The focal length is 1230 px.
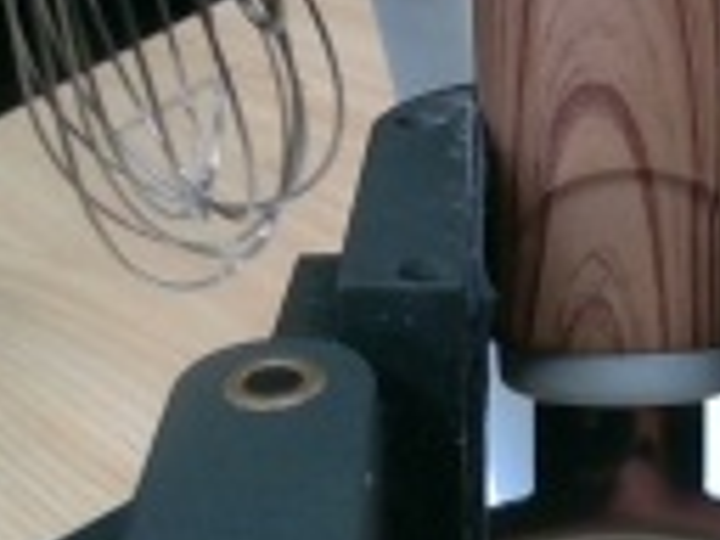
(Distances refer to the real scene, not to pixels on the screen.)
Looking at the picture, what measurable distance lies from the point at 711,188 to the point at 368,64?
50.3 cm

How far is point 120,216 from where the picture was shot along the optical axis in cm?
52.6

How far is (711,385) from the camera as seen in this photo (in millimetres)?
96

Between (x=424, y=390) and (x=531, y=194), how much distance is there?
1.05 inches

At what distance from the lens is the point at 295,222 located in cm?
49.6

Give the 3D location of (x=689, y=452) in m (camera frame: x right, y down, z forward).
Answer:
(0.026, 0.014, 0.095)

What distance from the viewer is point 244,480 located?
66 mm

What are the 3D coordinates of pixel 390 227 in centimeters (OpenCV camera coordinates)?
(0.2, -0.3, 8.2)

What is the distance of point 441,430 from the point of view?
0.255ft

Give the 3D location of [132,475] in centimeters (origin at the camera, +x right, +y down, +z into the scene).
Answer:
(-6.9, 6.3, 40.6)

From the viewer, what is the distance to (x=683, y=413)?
97 mm

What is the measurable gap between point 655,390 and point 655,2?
31 millimetres

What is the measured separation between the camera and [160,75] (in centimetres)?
63.1

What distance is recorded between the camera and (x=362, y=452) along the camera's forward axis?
67 mm

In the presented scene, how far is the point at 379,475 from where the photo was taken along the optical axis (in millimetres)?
67

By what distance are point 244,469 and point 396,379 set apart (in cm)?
1.4
